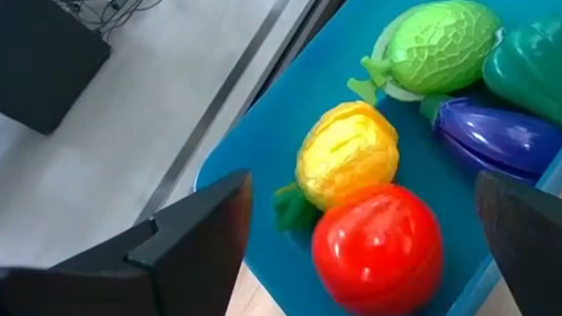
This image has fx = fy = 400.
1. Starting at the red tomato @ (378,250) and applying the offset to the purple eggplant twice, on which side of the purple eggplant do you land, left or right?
right
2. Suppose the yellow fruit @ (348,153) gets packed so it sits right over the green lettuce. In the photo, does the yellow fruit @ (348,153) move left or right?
right
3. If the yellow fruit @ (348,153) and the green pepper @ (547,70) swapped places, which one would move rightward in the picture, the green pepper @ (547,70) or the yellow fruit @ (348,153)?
the yellow fruit
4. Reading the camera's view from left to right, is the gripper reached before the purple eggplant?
yes
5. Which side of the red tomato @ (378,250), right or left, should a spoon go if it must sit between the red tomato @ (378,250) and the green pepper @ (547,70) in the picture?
right
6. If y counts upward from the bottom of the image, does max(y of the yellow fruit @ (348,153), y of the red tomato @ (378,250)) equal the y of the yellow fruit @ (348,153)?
yes
